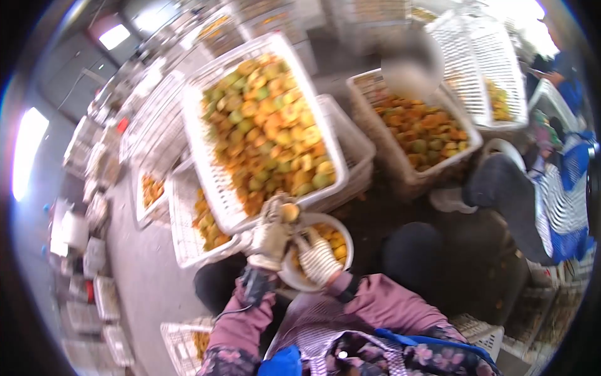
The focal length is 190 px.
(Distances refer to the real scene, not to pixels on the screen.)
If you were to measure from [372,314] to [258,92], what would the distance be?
63.6 cm

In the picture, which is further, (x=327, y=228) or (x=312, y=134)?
(x=327, y=228)

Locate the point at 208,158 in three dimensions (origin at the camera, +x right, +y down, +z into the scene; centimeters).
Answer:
(-27.6, -9.0, 52.7)

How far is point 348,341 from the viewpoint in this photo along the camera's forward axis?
230mm

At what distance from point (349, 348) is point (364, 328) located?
0.125 meters

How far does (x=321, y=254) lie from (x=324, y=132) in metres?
0.296

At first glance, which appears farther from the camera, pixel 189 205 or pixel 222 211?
pixel 189 205

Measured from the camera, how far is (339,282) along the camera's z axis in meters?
0.331

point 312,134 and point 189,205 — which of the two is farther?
point 189,205

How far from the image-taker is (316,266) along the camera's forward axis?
1.135ft

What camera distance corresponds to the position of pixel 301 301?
0.470 meters

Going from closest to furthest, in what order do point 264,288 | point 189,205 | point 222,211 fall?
point 264,288
point 222,211
point 189,205

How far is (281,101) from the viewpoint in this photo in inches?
20.00

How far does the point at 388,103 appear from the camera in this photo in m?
0.814

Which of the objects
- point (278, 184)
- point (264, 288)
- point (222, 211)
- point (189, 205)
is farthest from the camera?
point (189, 205)

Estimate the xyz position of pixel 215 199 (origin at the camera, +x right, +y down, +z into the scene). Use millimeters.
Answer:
(-235, 32, 498)

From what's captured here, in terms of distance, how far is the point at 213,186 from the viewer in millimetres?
504

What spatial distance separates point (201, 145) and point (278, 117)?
24.4 cm

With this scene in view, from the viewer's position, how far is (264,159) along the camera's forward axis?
60.3cm

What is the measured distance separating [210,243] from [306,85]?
79.9 centimetres

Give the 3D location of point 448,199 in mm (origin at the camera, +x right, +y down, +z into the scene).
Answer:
(620, 46, 635)

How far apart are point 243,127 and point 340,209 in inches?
19.69

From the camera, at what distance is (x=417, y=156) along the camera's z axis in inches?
23.45
